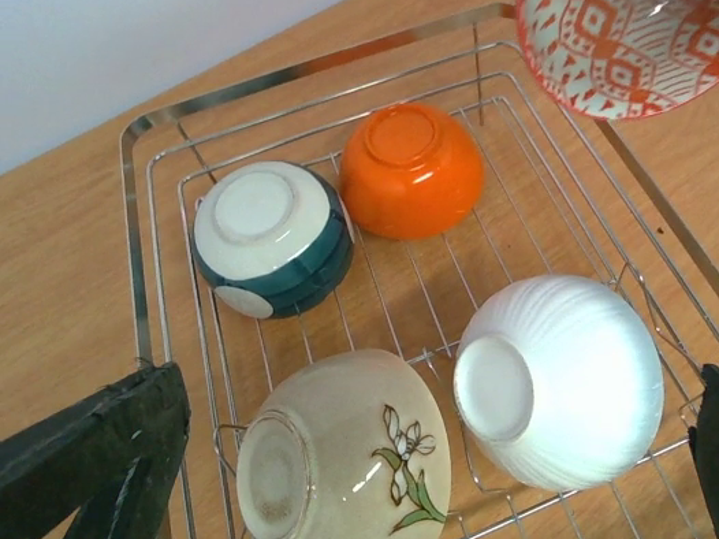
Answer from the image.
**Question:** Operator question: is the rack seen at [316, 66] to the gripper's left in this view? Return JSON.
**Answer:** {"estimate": true}

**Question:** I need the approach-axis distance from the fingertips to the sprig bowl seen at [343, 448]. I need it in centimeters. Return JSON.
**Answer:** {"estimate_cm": 9.7}

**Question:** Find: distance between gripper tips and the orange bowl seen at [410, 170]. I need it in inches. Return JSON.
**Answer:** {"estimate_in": 11.5}

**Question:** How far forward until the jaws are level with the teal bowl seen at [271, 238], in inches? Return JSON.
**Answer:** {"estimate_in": 9.1}

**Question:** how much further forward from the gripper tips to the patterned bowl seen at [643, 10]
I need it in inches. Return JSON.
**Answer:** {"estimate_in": 7.7}

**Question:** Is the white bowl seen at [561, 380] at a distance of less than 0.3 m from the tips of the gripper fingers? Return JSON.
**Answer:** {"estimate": true}

